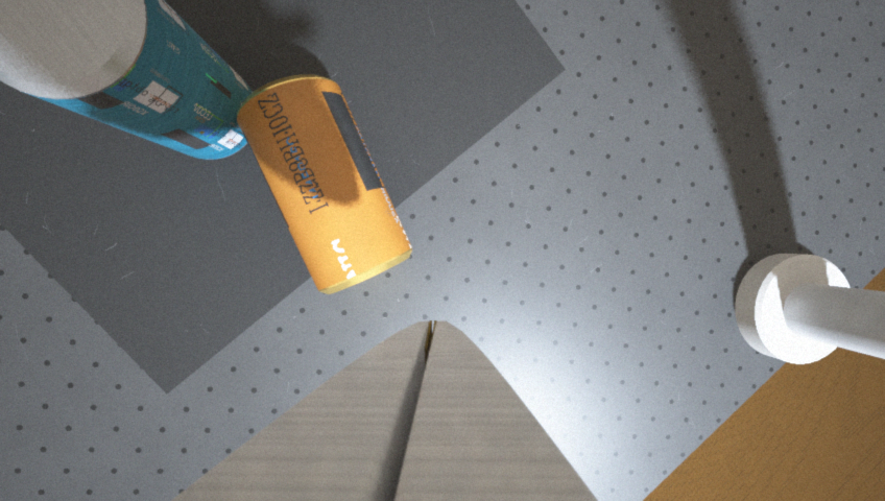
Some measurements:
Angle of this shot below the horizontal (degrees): 83 deg
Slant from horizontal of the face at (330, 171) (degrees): 15 deg
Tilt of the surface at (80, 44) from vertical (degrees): 90 deg
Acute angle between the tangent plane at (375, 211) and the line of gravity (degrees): 48 deg
